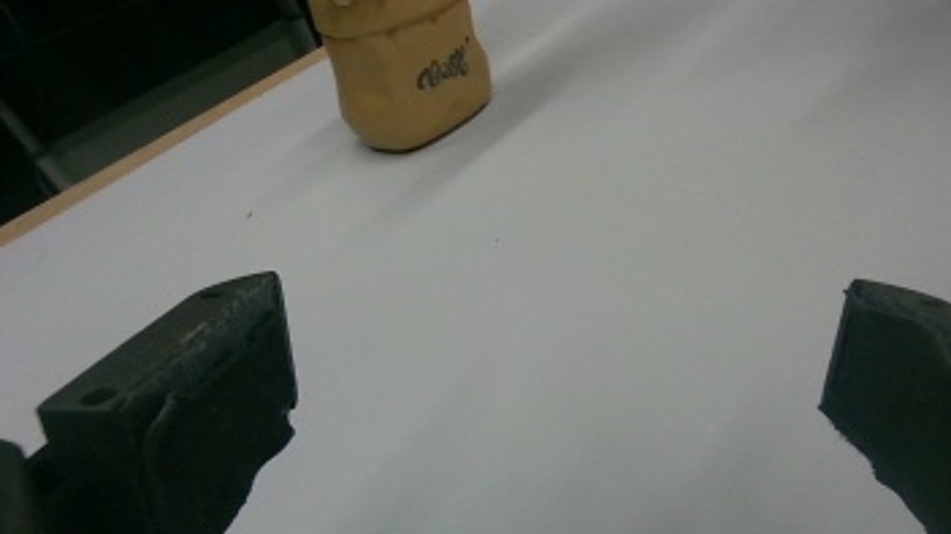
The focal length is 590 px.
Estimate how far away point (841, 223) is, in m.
0.205
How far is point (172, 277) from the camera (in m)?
0.275
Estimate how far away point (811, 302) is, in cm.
18.3
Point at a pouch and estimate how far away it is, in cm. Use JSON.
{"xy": [407, 74], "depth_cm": 28.5}
